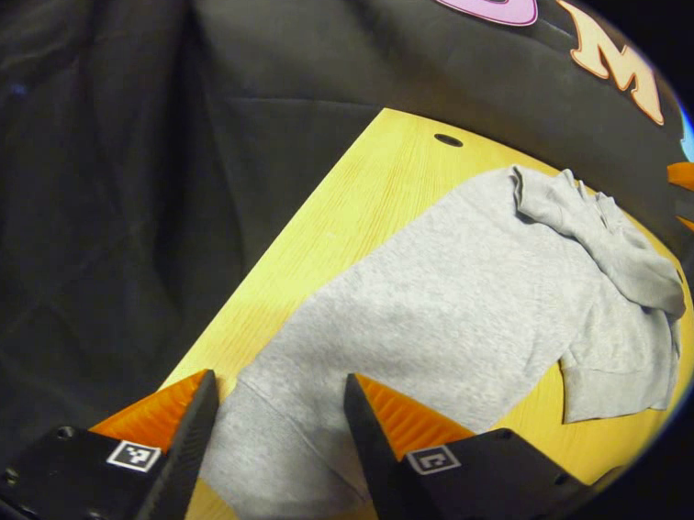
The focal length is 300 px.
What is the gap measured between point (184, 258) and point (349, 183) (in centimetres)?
53.0

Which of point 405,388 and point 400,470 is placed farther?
point 405,388

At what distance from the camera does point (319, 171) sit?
65.4cm

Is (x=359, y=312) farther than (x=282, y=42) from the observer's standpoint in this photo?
No

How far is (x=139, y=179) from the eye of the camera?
1.388ft

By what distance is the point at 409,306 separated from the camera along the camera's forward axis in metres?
0.191

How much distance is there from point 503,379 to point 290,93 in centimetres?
61.9

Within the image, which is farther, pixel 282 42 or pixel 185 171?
pixel 185 171

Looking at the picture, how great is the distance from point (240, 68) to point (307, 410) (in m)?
0.630

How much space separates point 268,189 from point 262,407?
64.8cm

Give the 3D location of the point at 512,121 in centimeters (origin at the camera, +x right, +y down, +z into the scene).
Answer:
(36.9, -32.1, 48.3)

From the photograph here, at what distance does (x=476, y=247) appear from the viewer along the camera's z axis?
0.251m

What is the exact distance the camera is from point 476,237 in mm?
261

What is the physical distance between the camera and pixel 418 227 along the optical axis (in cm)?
25.8

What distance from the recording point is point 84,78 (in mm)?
208

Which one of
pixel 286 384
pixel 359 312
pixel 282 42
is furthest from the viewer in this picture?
pixel 282 42

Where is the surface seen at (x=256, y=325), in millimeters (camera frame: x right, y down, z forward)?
(-53, 45, 165)

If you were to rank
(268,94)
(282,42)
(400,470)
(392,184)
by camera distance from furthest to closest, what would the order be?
(268,94) → (282,42) → (392,184) → (400,470)

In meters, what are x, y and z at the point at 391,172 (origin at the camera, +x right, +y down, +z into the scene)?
(0.057, -0.117, 0.337)

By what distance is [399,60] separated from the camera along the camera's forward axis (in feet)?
1.460

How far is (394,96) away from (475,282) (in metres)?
0.499

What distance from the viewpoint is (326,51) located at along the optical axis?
43.8 centimetres

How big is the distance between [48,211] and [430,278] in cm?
50.5
